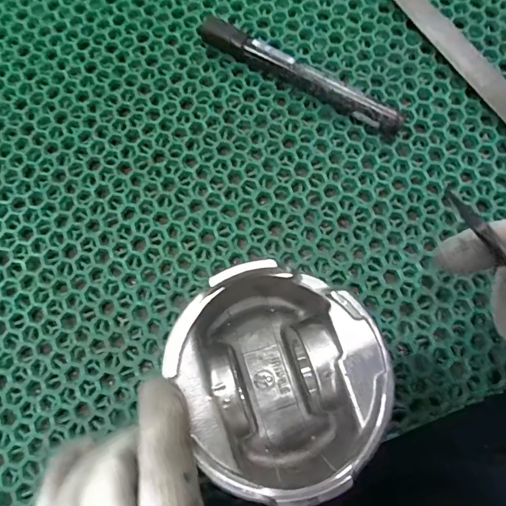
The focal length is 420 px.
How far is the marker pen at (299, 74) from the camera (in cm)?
27.5
